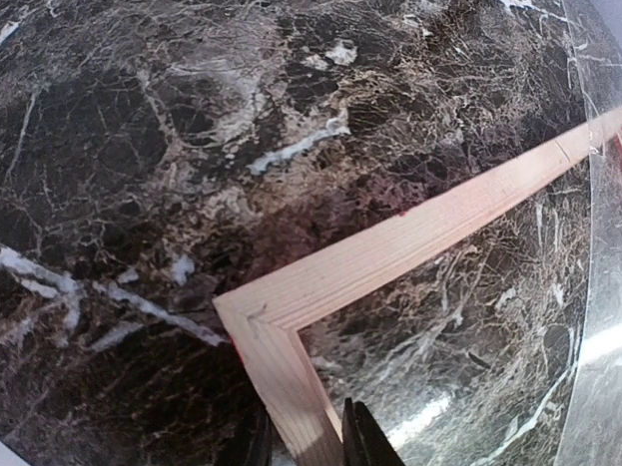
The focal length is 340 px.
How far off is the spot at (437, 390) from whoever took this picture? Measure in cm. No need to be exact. Approximately 12 cm
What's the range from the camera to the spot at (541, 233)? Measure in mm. Approximately 152 mm
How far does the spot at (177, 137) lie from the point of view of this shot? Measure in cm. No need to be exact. Approximately 11 cm
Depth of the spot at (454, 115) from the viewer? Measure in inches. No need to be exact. Approximately 6 in
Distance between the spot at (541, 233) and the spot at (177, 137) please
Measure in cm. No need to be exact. Approximately 18 cm
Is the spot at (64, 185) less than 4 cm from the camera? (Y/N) N
